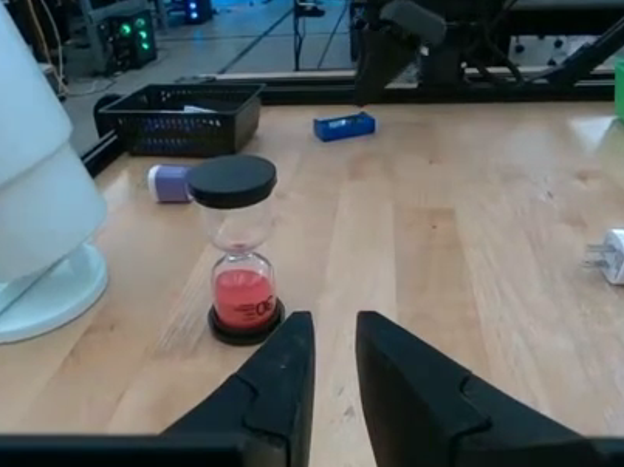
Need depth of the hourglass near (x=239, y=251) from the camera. 26.2 centimetres.
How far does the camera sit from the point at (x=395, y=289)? 31.8 centimetres.
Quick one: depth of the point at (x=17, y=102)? 24.8 centimetres.
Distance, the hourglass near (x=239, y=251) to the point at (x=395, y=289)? 11.0 centimetres.
